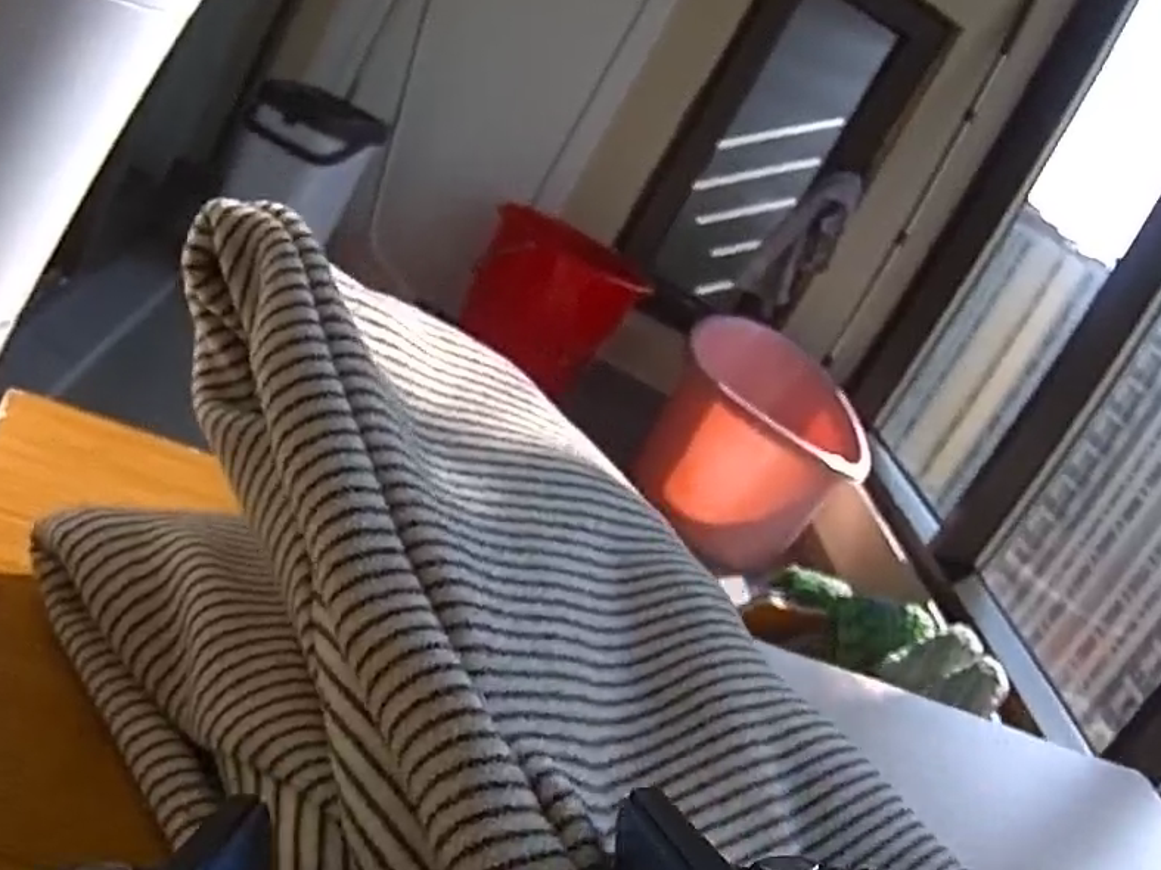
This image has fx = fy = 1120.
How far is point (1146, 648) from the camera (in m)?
1.366
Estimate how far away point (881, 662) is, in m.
1.585
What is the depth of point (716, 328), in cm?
204.6
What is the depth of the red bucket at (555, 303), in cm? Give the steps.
True span ~ 28.4 cm
Edge pixels: (484, 250), (606, 343)
Apparent span = sqrt((606 - 484)**2 + (343 - 250)**2) = 153 px
Distance from the camera = focal length * true span / apparent span = 1120 * 28.4 / 153 = 207.9 cm
